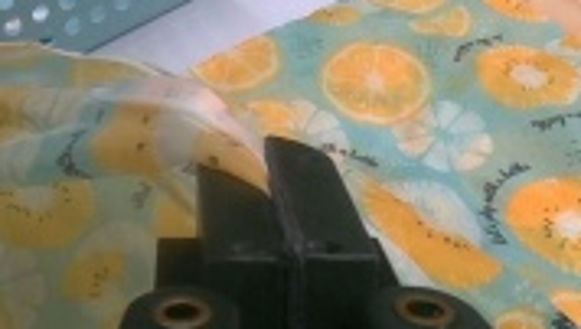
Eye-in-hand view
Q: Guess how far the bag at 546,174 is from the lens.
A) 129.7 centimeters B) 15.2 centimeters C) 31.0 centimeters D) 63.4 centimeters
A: C)
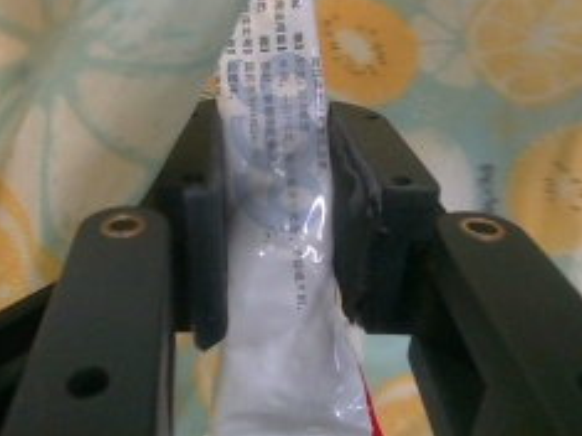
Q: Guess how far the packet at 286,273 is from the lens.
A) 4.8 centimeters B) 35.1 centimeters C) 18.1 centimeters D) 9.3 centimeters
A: D)
